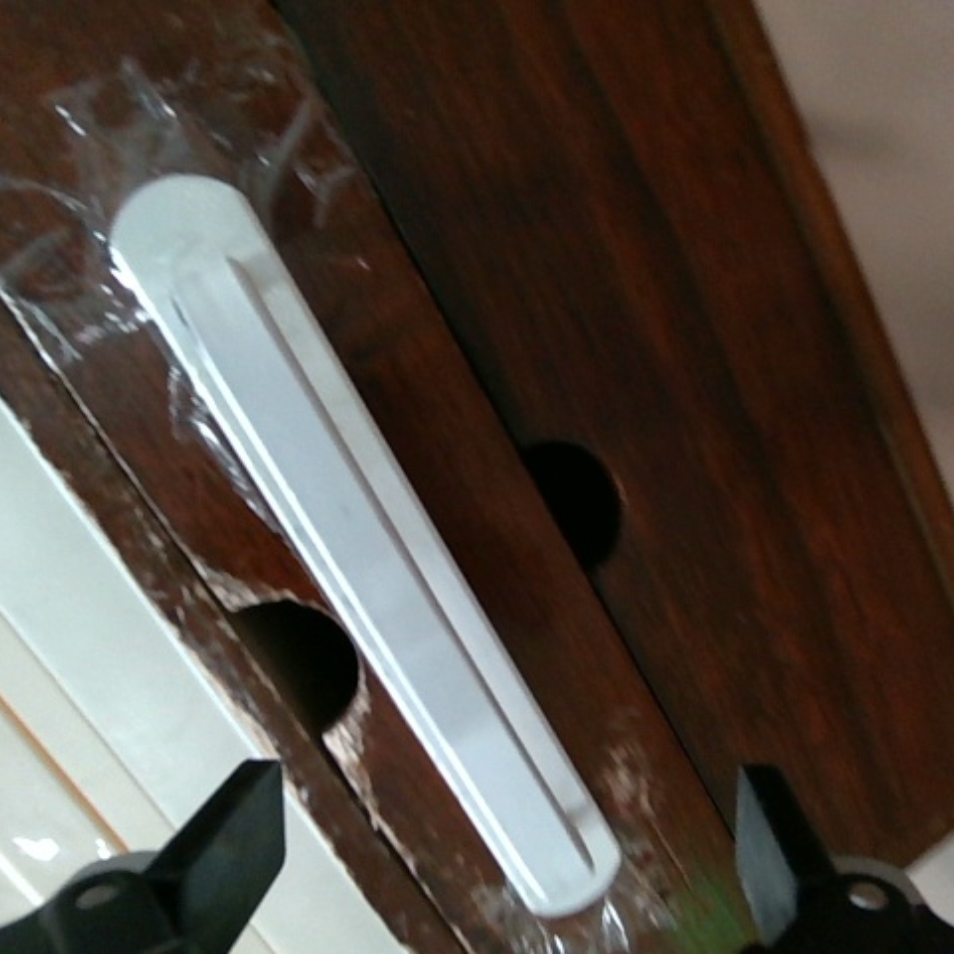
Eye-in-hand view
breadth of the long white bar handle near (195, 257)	2.9 cm
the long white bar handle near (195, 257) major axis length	20.8 cm
